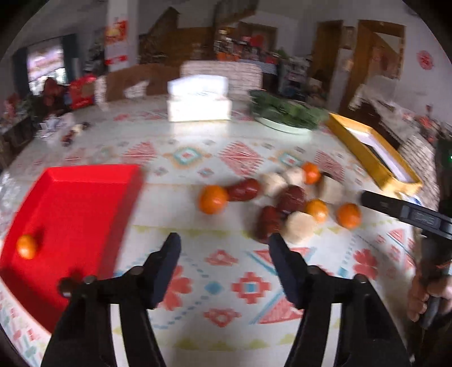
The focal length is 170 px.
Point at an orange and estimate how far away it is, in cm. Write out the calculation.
Location: (214, 196)
Edge pixels: (208, 214), (218, 185)
Size in the image = √((218 - 208)² + (214 - 185)²) = 31 px
Physical size ≈ 3.3 cm
Distance from the camera = focal length · physical size / size in the image = 170 · 3.3 / 31 = 18.1 cm
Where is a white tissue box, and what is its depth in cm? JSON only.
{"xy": [200, 108], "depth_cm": 35.8}
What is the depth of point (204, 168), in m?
0.264
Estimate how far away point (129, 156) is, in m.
0.278
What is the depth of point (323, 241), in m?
0.183
